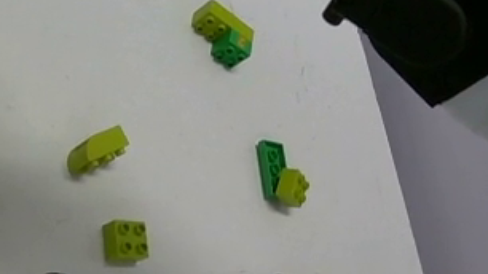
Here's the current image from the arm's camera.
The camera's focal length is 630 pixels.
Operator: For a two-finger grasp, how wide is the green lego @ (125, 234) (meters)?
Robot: about 0.035 m
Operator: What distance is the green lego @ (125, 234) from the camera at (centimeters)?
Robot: about 52.5 cm
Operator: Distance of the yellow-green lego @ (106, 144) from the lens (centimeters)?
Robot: about 52.3 cm
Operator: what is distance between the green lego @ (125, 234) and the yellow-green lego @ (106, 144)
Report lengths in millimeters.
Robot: about 77 mm
